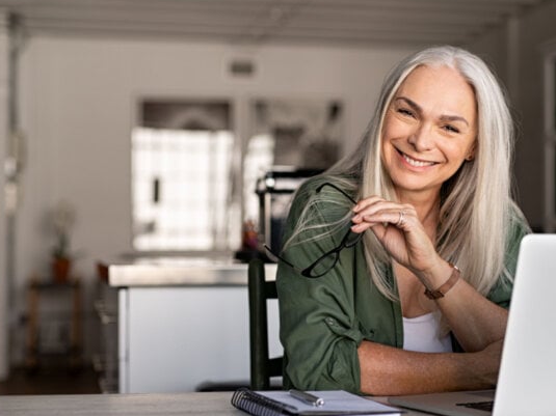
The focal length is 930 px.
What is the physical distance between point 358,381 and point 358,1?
6.11m

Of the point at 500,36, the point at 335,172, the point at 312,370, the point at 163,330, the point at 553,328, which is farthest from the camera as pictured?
the point at 500,36

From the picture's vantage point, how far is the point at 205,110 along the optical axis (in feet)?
29.3

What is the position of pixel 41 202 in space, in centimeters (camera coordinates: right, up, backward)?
(-224, 5, -885)

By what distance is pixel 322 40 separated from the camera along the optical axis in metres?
8.98

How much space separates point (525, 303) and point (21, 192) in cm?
795

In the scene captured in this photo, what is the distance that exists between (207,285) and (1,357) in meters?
5.30

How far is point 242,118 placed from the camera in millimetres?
8982

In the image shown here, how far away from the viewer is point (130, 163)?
8905mm

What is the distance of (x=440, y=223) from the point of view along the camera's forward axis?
6.79ft

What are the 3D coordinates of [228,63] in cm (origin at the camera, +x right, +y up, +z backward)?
(-48, 140, -898)

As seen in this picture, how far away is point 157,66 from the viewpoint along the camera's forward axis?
8918mm

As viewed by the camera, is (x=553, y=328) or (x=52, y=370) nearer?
(x=553, y=328)

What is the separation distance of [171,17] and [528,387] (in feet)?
23.4

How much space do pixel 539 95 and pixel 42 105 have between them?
4564 mm

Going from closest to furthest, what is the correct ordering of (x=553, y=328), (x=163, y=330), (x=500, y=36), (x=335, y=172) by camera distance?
1. (x=553, y=328)
2. (x=335, y=172)
3. (x=163, y=330)
4. (x=500, y=36)

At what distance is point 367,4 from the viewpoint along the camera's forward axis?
295 inches

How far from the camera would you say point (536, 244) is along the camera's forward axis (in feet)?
3.80

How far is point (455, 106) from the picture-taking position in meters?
1.88

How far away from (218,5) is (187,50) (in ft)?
4.61

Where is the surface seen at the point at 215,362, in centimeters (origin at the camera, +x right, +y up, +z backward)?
(-20, -50, -301)

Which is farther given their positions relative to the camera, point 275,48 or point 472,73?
point 275,48

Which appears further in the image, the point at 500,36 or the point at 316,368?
the point at 500,36
